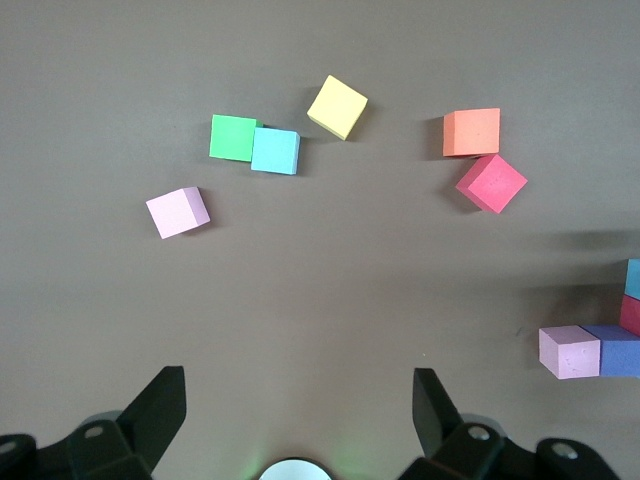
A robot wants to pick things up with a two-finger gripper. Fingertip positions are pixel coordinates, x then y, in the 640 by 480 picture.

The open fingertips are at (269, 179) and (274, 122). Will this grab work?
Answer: Yes

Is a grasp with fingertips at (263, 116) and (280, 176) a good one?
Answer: Yes

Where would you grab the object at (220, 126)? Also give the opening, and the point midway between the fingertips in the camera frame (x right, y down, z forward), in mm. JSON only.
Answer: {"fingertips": [[254, 175], [260, 114]], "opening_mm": 89, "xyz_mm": [-97, -146, 575]}

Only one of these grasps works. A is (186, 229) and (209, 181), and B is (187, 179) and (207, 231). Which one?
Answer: B

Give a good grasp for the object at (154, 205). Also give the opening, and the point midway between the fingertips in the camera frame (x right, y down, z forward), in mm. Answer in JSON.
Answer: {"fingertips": [[176, 239], [179, 184]], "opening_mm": 86, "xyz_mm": [-225, -50, 600]}

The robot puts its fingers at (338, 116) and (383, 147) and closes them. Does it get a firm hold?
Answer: No

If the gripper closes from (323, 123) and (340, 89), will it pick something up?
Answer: No

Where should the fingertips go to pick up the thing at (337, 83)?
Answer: [[312, 95], [361, 126]]

